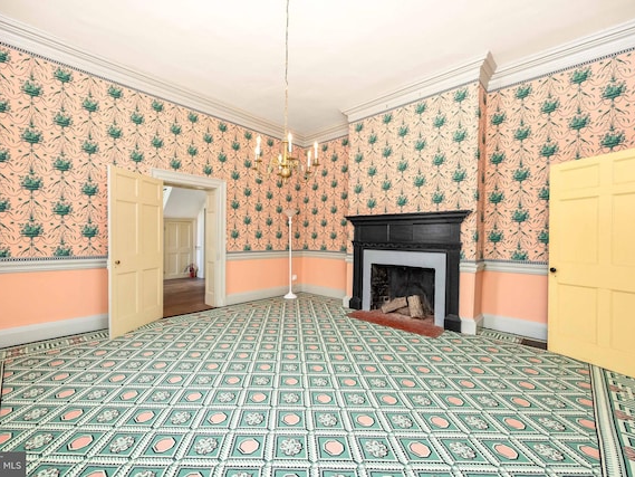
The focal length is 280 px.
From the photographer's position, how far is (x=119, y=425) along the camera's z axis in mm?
1740

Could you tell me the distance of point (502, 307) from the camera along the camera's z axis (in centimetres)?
392

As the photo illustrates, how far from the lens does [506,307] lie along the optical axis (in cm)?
390

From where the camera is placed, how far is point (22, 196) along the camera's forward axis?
300 cm

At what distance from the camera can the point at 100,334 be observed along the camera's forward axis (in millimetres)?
3352

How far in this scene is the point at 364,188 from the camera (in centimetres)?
489

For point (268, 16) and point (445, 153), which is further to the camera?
point (445, 153)

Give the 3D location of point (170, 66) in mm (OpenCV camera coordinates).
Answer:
(-1998, -2318, 3685)

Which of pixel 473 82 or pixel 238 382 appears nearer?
pixel 238 382

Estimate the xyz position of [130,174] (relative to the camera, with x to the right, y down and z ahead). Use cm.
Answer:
(-244, -82, 351)

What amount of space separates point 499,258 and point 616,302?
49.8 inches

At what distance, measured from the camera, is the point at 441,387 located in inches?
92.5

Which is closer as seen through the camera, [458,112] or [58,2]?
[58,2]

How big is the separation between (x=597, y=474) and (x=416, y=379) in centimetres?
112

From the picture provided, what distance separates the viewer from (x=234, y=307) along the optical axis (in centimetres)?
479

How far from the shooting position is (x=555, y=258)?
10.6ft

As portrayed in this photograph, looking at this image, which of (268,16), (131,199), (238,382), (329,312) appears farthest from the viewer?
(329,312)

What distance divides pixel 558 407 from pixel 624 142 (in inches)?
117

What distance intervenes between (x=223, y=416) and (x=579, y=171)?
4050 millimetres

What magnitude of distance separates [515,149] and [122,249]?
5.27 m

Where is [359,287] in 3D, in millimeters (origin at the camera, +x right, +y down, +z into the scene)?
(710, 842, 4830)

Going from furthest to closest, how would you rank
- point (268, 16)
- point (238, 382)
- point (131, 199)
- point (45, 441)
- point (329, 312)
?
1. point (329, 312)
2. point (131, 199)
3. point (268, 16)
4. point (238, 382)
5. point (45, 441)

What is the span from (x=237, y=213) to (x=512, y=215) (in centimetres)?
429
